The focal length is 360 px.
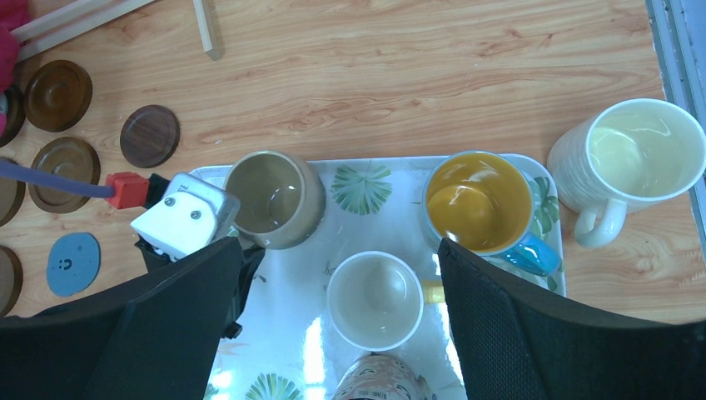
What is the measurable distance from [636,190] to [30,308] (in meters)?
0.75

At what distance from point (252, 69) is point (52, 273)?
39.2 cm

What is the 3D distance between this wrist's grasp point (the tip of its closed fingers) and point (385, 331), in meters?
0.19

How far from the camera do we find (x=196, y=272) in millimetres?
108

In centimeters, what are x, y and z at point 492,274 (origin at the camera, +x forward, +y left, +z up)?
(10.0, -4.0, -2.1)

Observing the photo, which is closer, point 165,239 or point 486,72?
point 165,239

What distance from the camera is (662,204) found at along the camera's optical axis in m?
0.36

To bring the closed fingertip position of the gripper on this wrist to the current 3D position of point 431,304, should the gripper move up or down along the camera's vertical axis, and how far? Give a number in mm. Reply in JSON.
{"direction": "down", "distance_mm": 94}

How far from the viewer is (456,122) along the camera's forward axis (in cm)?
41.8

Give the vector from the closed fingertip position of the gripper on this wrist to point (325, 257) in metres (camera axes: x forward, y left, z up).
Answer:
(0.264, 0.022, -0.049)

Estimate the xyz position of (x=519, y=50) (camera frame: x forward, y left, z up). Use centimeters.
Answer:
(41.7, -19.9, 17.3)

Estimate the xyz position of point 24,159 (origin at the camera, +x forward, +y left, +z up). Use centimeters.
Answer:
(53.1, 48.7, 5.7)

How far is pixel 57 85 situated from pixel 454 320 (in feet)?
2.16

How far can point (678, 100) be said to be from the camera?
1.298ft

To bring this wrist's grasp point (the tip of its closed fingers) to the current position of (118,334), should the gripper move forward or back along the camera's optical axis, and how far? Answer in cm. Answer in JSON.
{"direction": "back", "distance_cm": 7.6}

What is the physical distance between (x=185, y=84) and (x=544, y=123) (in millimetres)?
465

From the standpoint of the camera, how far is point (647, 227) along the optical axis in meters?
0.36

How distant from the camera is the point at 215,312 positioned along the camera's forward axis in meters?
0.12

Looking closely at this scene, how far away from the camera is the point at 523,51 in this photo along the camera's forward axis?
41.6 cm

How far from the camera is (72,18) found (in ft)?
1.71

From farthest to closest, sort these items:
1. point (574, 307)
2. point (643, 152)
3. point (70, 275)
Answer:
1. point (70, 275)
2. point (643, 152)
3. point (574, 307)

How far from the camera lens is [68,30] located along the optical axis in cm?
53.4

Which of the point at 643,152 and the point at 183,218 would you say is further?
the point at 643,152

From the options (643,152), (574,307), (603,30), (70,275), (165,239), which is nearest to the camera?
(574,307)

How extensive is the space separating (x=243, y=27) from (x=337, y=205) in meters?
0.29

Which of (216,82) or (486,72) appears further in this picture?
(216,82)

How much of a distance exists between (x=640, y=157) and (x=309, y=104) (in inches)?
14.40
